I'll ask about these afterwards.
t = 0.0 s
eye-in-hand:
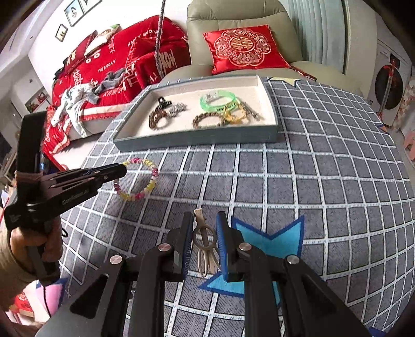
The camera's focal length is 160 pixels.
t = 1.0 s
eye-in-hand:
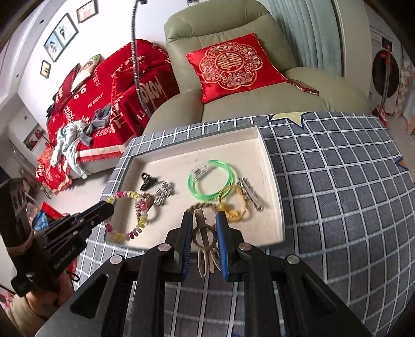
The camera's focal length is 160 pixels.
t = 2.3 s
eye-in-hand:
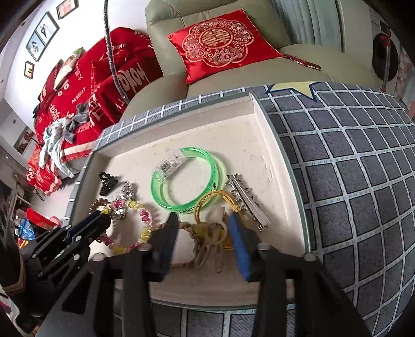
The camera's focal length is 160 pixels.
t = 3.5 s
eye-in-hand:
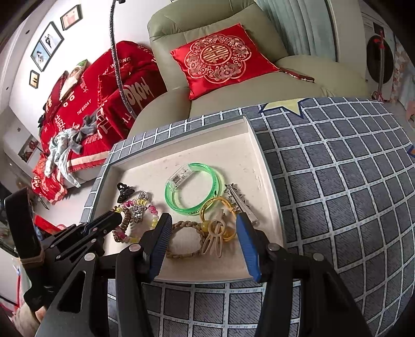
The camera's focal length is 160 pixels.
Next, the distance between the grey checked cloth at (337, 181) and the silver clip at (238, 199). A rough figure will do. Roughly 13 cm
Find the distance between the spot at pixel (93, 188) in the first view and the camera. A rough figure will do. Roughly 14 cm
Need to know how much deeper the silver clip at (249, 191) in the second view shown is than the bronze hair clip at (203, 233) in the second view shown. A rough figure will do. Roughly 10 cm
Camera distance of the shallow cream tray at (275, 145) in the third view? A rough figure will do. Roughly 13 cm
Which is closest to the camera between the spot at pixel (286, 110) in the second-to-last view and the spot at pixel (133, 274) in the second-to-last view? The spot at pixel (133, 274) in the second-to-last view
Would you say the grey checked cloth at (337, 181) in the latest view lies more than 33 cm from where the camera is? No
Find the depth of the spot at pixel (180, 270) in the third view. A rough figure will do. Roughly 13 cm
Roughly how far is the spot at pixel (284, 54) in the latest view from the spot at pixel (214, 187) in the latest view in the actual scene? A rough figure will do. Roughly 96 cm
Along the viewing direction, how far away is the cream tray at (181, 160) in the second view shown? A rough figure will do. Roughly 33 cm
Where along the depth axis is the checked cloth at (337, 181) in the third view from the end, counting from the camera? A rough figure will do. Roughly 19 cm
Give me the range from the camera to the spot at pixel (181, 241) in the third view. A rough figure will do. Roughly 14 cm
